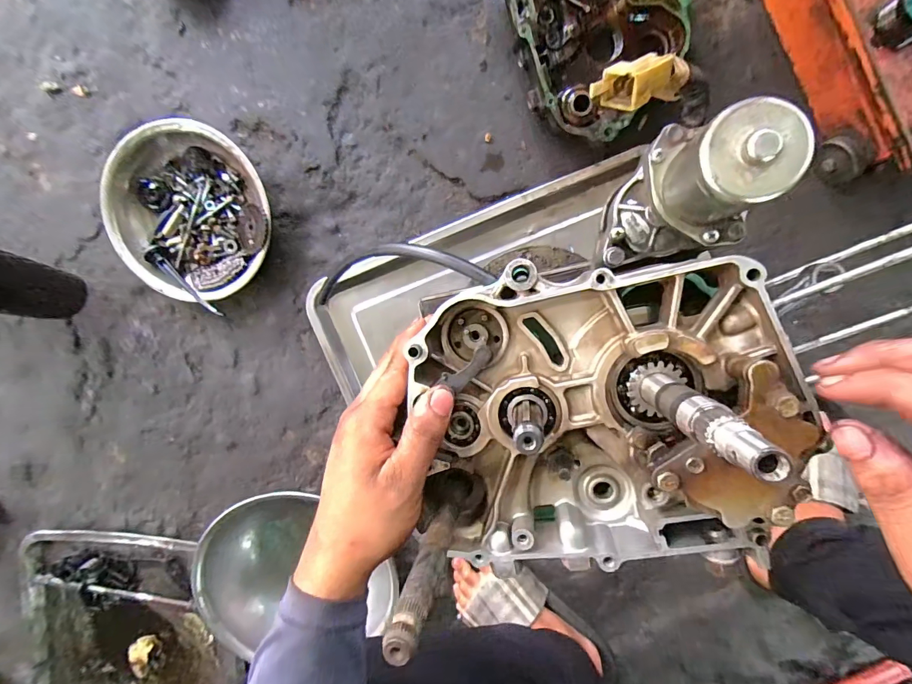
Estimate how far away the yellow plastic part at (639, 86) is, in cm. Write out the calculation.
Edge pixels: (589, 97), (691, 70)
Actual size ≈ 5.5 cm
Size in pixels = √((691 − 589)² + (97 − 70)²) = 106 px
Focal length ≈ 400 px
Depth = focal length × actual size / size in pixels = 400 × 5.5 / 106 = 20.8 cm
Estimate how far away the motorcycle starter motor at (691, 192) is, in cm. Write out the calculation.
Edge pixels: (601, 218), (815, 146)
Actual size ≈ 13.3 cm
Size in pixels = √((815 − 601)² + (218 − 146)²) = 226 px
Depth = focal length × actual size / size in pixels = 400 × 13.3 / 226 = 23.5 cm
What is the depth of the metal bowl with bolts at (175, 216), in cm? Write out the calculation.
Edge pixels: (185, 117), (185, 302)
Actual size ≈ 23.8 cm
Size in pixels = 302 − 117 = 185 px
Depth = focal length × actual size / size in pixels = 400 × 23.8 / 185 = 51.5 cm
